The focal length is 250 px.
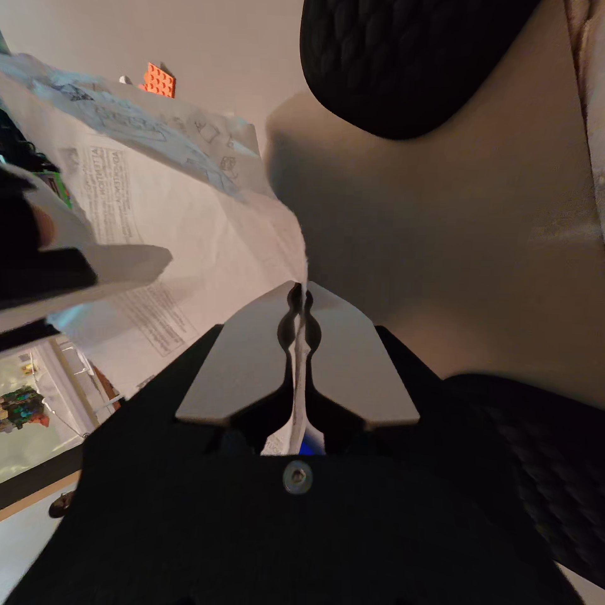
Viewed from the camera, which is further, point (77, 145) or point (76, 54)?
point (76, 54)

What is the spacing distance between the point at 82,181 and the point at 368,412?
0.513 ft

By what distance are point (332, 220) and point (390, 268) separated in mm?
65

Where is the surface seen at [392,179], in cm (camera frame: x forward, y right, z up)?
(18.3, 6.5, 8.9)

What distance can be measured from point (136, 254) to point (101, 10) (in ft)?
1.363

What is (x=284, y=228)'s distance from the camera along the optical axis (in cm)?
12.7

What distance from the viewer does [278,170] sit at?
0.236 meters

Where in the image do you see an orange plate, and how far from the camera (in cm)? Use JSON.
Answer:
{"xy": [159, 81], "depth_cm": 27.9}

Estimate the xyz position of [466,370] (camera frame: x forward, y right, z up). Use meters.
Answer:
(0.197, 0.127, -0.053)

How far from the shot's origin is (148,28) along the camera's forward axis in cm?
27.1

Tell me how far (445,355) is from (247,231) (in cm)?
17.8

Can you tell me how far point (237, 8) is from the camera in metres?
0.207

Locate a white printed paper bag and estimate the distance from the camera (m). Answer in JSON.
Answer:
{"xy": [183, 209], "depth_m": 0.144}

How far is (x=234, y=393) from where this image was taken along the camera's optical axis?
0.069 m

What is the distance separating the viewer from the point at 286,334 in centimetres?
9.8

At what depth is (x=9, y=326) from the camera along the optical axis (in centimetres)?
8.8

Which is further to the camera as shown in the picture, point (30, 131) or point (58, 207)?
point (30, 131)

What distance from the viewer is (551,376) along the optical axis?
16.7 centimetres

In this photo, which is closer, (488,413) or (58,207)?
(58,207)
